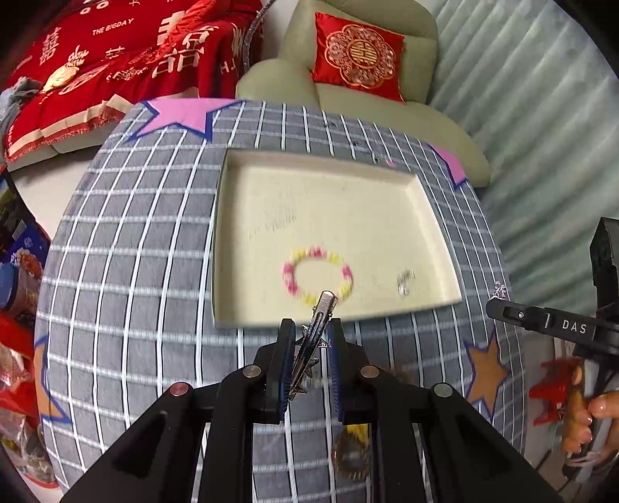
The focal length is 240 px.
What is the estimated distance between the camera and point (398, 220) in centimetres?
32.3

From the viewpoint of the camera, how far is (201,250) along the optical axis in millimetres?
228

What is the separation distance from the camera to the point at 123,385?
0.488 ft

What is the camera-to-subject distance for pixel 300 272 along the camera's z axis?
9.62 inches

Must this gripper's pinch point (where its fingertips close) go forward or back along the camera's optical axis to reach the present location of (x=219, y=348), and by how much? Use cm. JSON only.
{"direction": "forward", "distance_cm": 6.5}

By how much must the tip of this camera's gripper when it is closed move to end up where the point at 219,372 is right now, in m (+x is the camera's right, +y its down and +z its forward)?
(-0.083, 0.061, 0.056)

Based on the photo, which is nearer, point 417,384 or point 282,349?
point 282,349

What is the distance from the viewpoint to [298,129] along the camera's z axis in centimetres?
35.5

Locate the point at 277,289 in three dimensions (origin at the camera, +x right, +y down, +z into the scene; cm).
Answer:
(-3.4, 2.5, 23.1)

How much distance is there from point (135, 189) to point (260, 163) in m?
0.169

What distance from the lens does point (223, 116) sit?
1.075ft

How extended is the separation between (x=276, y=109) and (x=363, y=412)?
1.511 ft

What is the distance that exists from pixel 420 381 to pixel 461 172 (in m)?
0.500

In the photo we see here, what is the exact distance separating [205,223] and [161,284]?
8.2cm

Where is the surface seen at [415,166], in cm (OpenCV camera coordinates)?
(20.2, -19.3, 41.0)

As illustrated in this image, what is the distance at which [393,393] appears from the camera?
6.3 centimetres

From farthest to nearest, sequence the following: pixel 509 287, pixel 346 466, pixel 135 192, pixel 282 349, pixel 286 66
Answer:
1. pixel 286 66
2. pixel 509 287
3. pixel 135 192
4. pixel 346 466
5. pixel 282 349

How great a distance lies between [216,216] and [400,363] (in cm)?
24.8

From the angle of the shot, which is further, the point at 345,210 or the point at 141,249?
the point at 345,210

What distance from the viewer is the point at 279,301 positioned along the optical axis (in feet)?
0.745

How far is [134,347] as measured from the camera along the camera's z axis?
0.553 feet

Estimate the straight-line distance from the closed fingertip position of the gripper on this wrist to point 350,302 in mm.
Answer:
123

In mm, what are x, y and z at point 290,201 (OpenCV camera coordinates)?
(-26, -76, 281)

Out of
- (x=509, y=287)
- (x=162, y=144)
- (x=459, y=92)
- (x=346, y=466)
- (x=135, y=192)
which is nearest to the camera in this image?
(x=346, y=466)

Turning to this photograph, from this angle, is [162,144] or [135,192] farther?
[162,144]

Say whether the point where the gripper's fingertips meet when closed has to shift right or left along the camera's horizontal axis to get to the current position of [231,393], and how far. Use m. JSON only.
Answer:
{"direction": "left", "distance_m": 0.024}

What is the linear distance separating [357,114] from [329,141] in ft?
1.336
